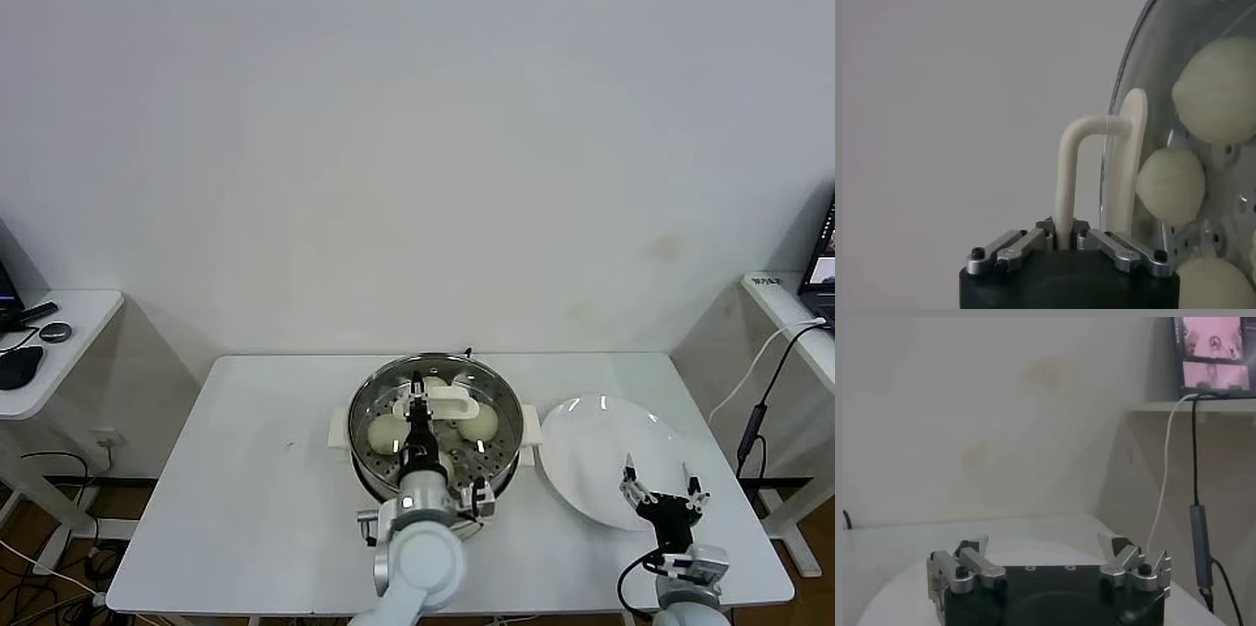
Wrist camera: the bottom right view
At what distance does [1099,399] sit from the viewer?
2.111 feet

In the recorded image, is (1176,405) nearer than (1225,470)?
Yes

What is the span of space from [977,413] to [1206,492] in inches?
25.88

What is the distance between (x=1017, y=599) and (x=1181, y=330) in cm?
69.5

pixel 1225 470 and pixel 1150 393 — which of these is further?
pixel 1225 470

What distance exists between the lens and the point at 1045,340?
1.915 feet

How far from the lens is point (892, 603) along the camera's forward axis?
0.306 m

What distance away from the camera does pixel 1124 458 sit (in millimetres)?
690

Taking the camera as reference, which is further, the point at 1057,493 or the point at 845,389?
the point at 1057,493

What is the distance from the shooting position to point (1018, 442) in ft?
1.968

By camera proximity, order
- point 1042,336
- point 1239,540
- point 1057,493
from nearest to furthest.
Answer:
point 1042,336 < point 1057,493 < point 1239,540

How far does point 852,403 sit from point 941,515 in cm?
26.8

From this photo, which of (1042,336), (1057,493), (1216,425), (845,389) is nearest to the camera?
(845,389)

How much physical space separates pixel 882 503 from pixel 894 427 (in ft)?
0.496

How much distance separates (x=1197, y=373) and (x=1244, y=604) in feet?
2.539

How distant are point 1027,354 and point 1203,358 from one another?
398 millimetres

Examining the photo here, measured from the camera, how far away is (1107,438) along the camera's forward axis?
66.6 cm

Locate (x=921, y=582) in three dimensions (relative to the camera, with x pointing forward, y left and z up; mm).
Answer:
(350, 168, -145)

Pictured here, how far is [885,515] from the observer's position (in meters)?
0.538

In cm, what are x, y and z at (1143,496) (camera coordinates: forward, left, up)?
(72.5, -23.6, -6.6)

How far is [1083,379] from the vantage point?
0.624 metres

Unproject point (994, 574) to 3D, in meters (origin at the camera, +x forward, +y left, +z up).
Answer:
(0.147, 0.030, -0.055)

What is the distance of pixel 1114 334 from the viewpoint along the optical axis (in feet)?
2.067
